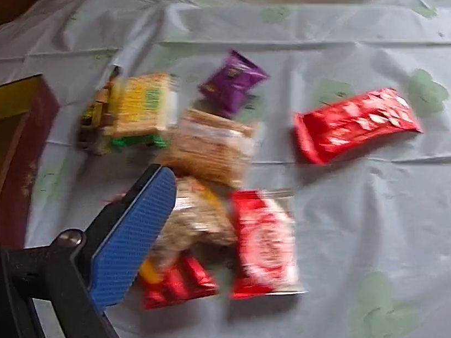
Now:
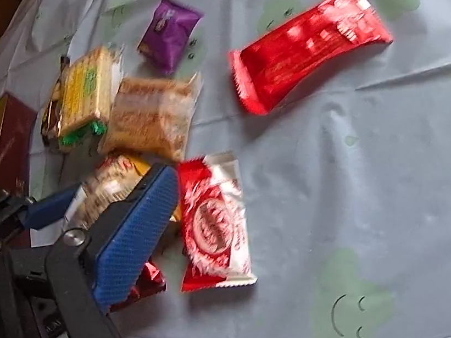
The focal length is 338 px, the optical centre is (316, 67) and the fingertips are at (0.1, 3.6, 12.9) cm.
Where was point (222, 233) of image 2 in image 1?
[278, 251]
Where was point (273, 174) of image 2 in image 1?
[322, 213]
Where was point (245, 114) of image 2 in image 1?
[303, 163]
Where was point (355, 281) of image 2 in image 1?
[386, 298]
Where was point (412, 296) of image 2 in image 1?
[431, 311]
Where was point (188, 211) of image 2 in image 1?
[244, 230]
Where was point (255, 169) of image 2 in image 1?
[307, 206]
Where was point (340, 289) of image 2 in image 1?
[373, 304]
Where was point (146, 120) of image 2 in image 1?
[211, 148]
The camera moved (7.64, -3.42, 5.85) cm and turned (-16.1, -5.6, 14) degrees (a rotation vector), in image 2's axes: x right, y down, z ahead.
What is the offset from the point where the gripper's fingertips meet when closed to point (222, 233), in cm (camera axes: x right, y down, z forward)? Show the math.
Match in image 1: (278, 251)
Lens distortion: too large to triangulate
Depth ≈ 17.9 cm
Right of the camera ≈ -5.6 cm
Down from the camera ≈ 9.9 cm
From the fingertips = (right, down, depth) - fingertips = (-5.6, 9.9, 17.9) - (0.1, 3.6, 12.9) = (-5.7, 6.3, 5.0) cm
Would the fingertips close on that exact spot? no
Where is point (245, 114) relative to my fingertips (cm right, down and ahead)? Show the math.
Match in image 1: (303, 163)
Lens distortion: small
Without the rotation = (303, 163) rotated by (16.1, 5.6, -14) degrees = (347, 63)
Disparity in x = 347 - 245 = 102 px
Pixels from centre = 347 - 316 = 31 px
Depth = (focal length · move right - pixels from centre · move ahead) / disparity = (338 · 7.64 - 31 · 5.85) / 102 = (2582.32 - 181.35) / 102 = 2400.97 / 102 = 23.5 cm
Right of the camera = (x - centre x) · depth / focal length = (245 - 316) · 23.5 / 338 = -4.9 cm
Down from the camera = (y - centre y) · depth / focal length = (114 - 67) · 23.5 / 338 = 3.3 cm
From the fingertips = (right, down, depth) - fingertips = (-4.9, 3.3, 23.5) - (0.1, 3.6, 12.9) = (-5.0, -0.3, 10.6) cm
Would the fingertips close on that exact spot? no
